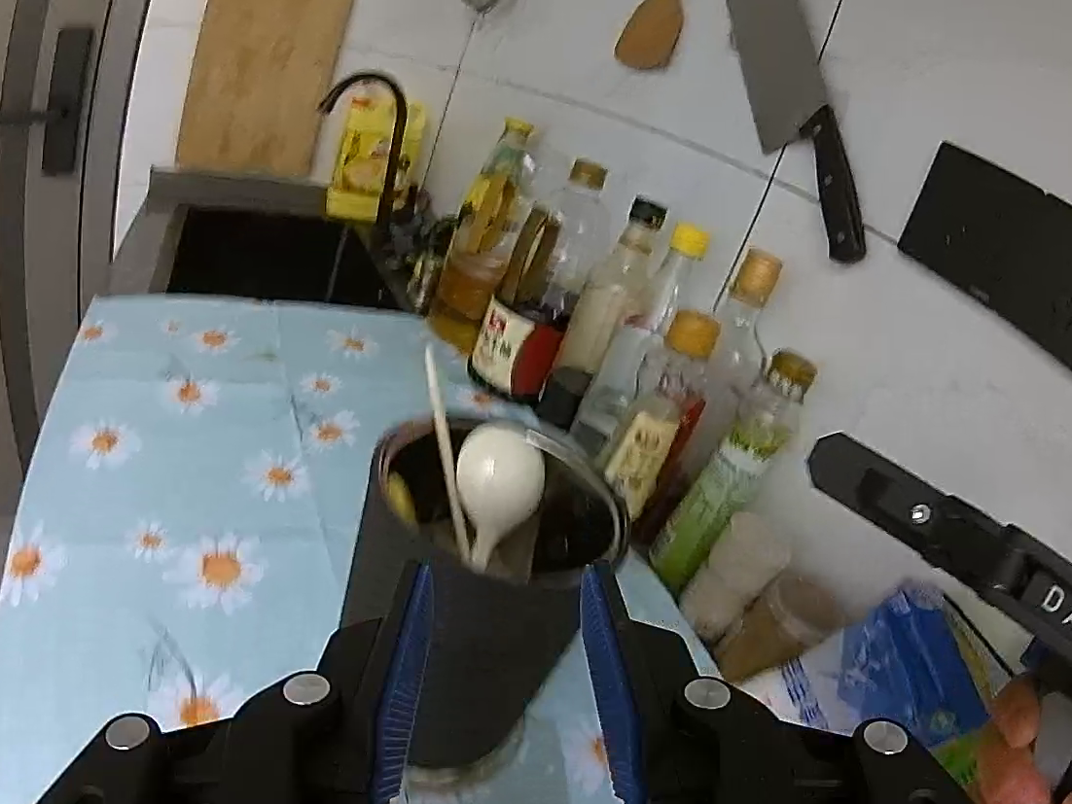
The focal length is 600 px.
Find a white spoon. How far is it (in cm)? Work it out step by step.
Position in the image: (501, 476)
Endpoints: (460, 499), (544, 481)
Apparent size = √((544 - 460)² + (499 - 481)²) = 86 px
Actual size ≈ 3.9 cm
Distance from the camera = focal length · actual size / apparent size = 600 · 3.9 / 86 = 27.2 cm
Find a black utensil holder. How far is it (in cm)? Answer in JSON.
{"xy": [484, 616], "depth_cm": 20.0}
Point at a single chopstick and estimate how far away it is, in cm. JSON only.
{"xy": [447, 452], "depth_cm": 25.9}
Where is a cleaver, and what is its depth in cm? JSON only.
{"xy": [797, 92], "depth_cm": 38.5}
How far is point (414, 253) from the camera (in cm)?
88.0
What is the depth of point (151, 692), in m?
0.25
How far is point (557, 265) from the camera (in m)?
0.57
